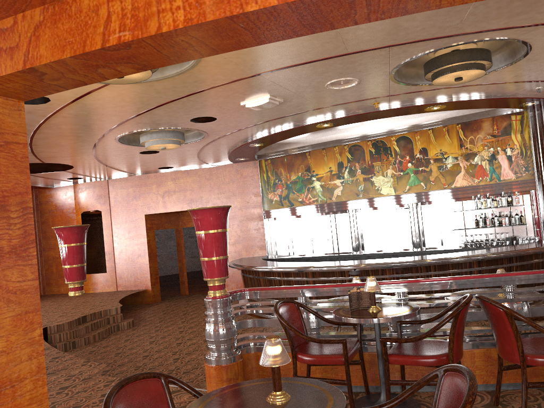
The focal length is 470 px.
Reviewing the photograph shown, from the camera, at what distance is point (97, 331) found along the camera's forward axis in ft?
29.4

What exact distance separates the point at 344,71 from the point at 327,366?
3.54m

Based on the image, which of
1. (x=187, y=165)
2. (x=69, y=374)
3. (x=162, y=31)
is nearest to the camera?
(x=162, y=31)

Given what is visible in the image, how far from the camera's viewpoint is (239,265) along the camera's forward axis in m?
10.0

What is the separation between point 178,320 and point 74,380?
16.6 ft

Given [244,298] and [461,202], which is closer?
[244,298]

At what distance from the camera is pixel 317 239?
11.8m

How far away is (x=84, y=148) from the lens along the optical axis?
29.2ft

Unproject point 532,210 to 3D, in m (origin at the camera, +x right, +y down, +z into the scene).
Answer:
(5.11, 0.00, 9.25)

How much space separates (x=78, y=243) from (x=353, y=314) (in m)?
3.16

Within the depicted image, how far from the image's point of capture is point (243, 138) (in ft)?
30.9

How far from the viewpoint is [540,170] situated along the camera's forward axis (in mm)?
8892

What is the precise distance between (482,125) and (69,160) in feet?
28.2

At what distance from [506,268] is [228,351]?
5607mm

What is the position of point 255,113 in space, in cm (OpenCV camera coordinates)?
(-26, -154, 745)

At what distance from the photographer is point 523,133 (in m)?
9.13

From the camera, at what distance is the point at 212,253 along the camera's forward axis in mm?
3937

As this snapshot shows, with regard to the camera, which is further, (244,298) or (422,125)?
(422,125)

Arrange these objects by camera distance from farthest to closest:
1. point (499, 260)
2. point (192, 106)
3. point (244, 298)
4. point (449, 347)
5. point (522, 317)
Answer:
point (499, 260) > point (192, 106) > point (244, 298) > point (449, 347) > point (522, 317)

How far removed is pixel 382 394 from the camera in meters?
3.48

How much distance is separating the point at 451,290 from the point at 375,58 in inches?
162

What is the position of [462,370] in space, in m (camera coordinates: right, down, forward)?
(0.72, 0.60, 1.78)

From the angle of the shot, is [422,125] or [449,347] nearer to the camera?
[449,347]
